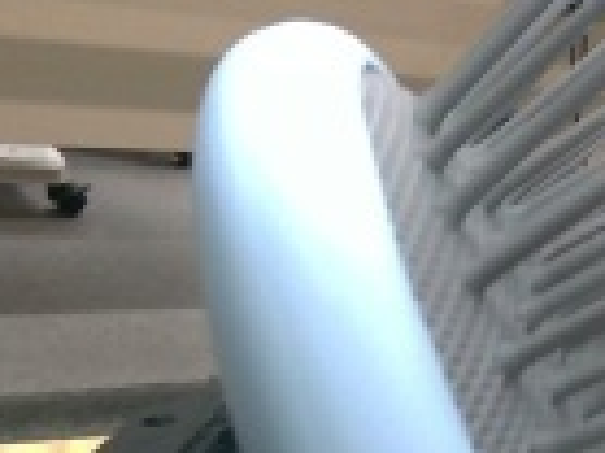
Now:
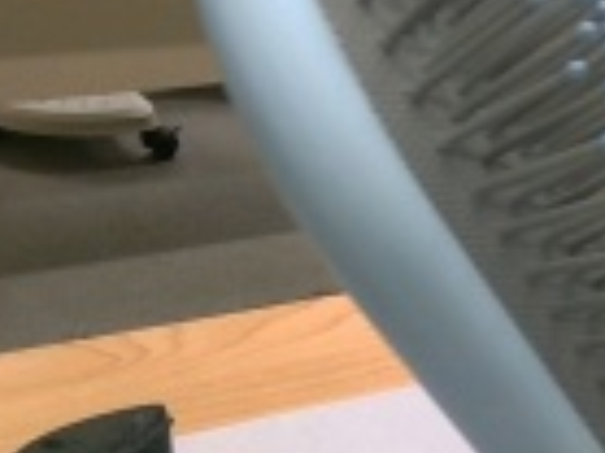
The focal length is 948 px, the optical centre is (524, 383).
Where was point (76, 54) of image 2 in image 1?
out of view
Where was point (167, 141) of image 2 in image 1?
[75, 198]
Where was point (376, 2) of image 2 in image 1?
[497, 276]
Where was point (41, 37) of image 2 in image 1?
out of view
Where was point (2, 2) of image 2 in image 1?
out of view
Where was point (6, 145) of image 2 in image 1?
out of view
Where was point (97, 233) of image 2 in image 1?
out of view
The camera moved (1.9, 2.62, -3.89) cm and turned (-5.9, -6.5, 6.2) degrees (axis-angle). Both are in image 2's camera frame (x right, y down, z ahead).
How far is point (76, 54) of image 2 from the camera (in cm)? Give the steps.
Same point in image 1: out of view, so can't triangulate
Depth by eye: about 120.6 cm
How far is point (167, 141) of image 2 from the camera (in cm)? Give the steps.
Same point in image 1: (75, 198)
Lens distortion: small
Corrected for the turn = (75, 198) rotated by (5.9, 6.5, -6.2) degrees = (170, 149)
Parallax in y = 149 - 141 = 8 px, too small to triangulate
Depth by eye: about 175.3 cm
